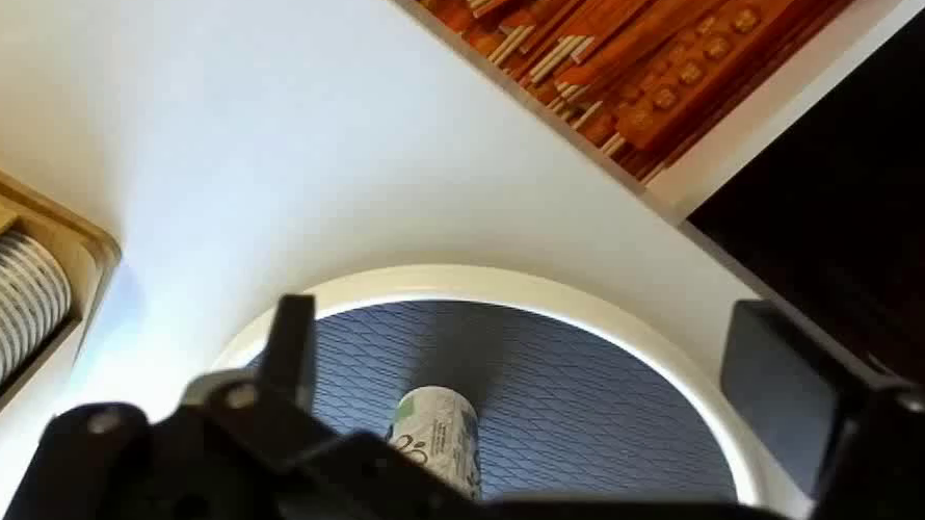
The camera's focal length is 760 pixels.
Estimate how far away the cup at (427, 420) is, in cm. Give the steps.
Physical span ≈ 7.0 cm
Edges: (398, 401), (478, 455)
Span in pixels = √((478 − 398)² + (455 − 401)²) = 97 px
Depth = focal length × physical span ÷ span in pixels = 760 × 7.0 ÷ 97 = 54.8 cm
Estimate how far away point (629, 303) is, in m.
0.52
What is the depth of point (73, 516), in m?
0.09
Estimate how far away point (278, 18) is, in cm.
47.5
